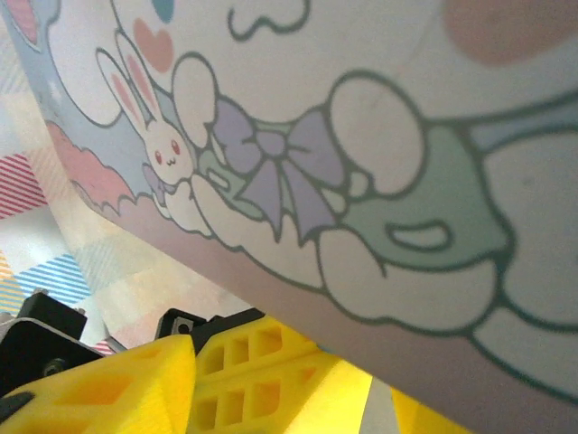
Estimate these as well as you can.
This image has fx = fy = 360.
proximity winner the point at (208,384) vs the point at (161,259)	the point at (208,384)
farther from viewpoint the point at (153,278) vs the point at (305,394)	the point at (153,278)
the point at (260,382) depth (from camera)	0.111 m
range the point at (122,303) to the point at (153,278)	0.156 m
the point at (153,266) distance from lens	0.311 m
